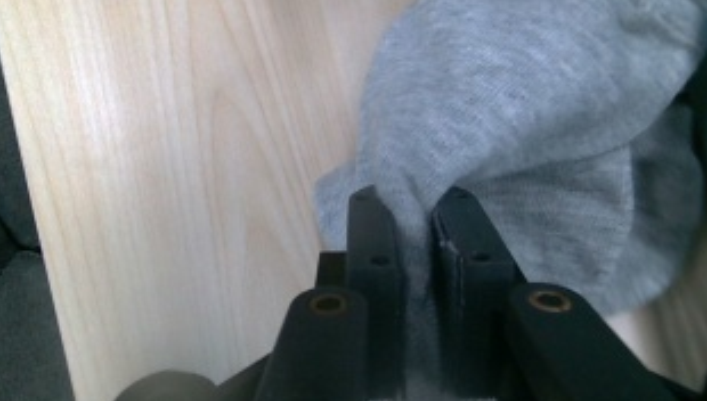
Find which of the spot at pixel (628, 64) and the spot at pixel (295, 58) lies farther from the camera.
The spot at pixel (295, 58).
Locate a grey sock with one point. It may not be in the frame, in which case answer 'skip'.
(530, 137)
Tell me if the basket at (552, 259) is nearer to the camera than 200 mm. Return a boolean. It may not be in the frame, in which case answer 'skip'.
skip
